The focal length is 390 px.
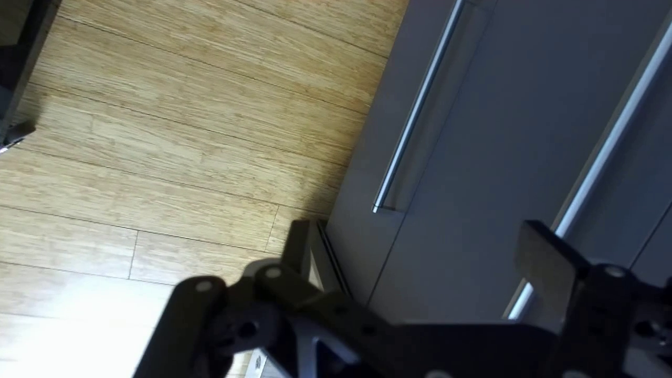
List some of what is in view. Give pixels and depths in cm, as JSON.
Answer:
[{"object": "handle", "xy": [603, 151], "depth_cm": 27.6}]

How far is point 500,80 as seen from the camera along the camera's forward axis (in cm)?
44.3

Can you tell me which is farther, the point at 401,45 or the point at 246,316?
the point at 401,45

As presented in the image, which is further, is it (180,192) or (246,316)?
(180,192)

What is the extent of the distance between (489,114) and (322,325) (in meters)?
0.42

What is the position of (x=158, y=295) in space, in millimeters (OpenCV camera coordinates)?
(-454, 264, 969)

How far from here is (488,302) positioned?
38.2 centimetres

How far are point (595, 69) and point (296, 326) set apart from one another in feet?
1.17

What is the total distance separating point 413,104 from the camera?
55.3 cm

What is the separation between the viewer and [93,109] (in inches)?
30.65

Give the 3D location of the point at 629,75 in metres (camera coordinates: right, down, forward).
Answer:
(0.227, -0.090, 0.302)

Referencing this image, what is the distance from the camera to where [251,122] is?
86.4 centimetres

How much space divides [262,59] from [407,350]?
827 millimetres

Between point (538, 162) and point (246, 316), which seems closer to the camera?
point (246, 316)

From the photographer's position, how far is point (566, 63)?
36.1 cm

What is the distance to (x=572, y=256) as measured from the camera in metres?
0.13

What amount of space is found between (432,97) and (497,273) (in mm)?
293

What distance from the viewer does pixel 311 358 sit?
98 millimetres
